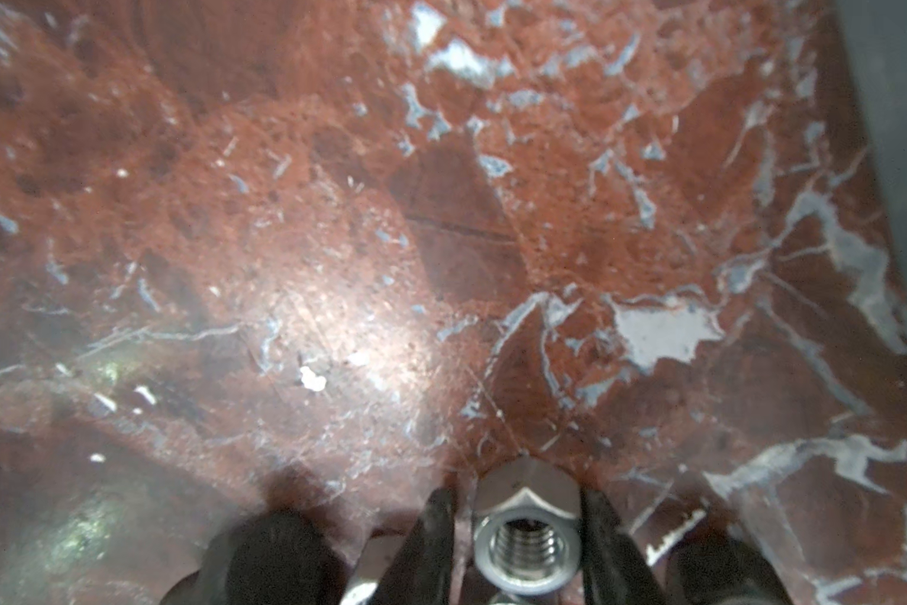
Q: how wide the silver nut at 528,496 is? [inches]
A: 0.9
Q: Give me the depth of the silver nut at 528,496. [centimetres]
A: 8.4
